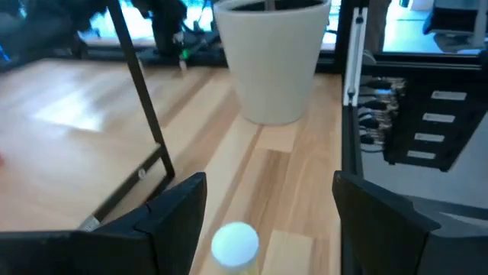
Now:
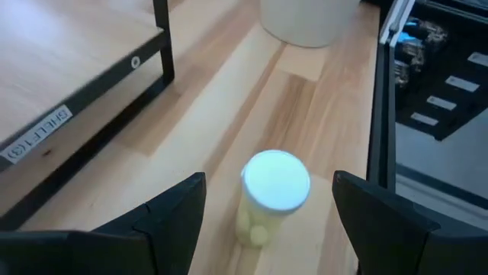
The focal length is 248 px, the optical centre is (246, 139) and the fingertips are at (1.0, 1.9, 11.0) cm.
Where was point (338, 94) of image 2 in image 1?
[310, 158]
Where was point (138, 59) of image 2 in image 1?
[143, 170]
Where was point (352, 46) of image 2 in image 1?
[319, 115]
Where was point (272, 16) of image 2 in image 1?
[249, 107]
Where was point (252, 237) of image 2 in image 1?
out of view
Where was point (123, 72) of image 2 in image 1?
[132, 182]
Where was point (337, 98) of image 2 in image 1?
[309, 161]
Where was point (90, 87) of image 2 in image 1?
[109, 199]
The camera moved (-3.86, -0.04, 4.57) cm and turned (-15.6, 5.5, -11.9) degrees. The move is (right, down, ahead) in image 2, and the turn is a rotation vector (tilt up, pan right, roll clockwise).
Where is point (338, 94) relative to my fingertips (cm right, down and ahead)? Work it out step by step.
Match in image 1: (310, 158)
Lens distortion: small
Corrected for the turn = (310, 158) rotated by (15.6, -5.5, 11.9) degrees = (287, 101)
Parallax in x = 287 - 338 = -51 px
Pixels from centre = 287 - 246 = 41 px
Depth = (focal length × move right - pixels from centre × move ahead) / parallax = (248 × (-3.86) - 41 × 4.57) / (-51) = (-957.28 - 187.37) / (-51) = -1144.65 / (-51) = 22.4 cm
Right of the camera = (x - centre x) × depth / focal length = (338 - 246) × 22.4 / 248 = 8.3 cm
Down from the camera = (y - centre y) × depth / focal length = (94 - 139) × 22.4 / 248 = -4.1 cm
From the fingertips = (right, down, depth) - fingertips = (8.3, -4.1, 22.4) - (1.0, 1.9, 11.0) = (7.3, -6.0, 11.4) cm
Between the fingers? no
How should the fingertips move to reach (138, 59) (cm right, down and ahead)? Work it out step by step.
Match in image 1: (143, 170)
Lens distortion: small
Corrected for the turn = (143, 170) rotated by (15.6, -5.5, 11.9) degrees = (115, 76)
Parallax in x = 115 - 138 = -23 px
Pixels from centre = 115 - 246 = -131 px
Depth = (focal length × move right - pixels from centre × move ahead) / parallax = (248 × (-3.86) - (-131) × 4.57) / (-23) = (-957.28 - (-598.67)) / (-23) = -358.61 / (-23) = 15.6 cm
Right of the camera = (x - centre x) × depth / focal length = (138 - 246) × 15.6 / 248 = -6.8 cm
Down from the camera = (y - centre y) × depth / focal length = (59 - 139) × 15.6 / 248 = -5.0 cm
From the fingertips = (right, down, depth) - fingertips = (-6.8, -5.0, 15.6) - (1.0, 1.9, 11.0) = (-7.8, -6.9, 4.6) cm
Between the fingers? no
